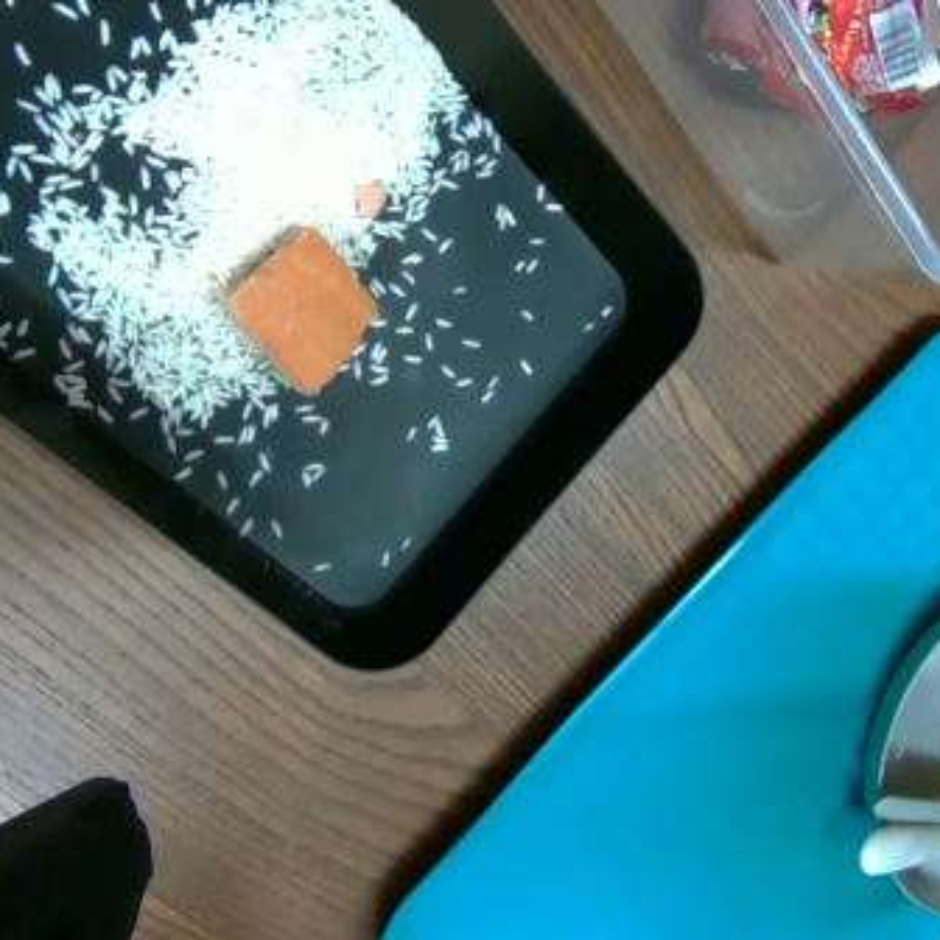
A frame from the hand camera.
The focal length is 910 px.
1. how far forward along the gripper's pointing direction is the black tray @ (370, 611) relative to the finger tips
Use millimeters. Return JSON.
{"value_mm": 213}
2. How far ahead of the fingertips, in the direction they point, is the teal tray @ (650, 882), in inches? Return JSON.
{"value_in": 8.8}
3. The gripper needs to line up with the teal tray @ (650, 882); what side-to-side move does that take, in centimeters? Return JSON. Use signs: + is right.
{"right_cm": 3.4}
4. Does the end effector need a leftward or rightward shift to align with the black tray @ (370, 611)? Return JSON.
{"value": "left"}
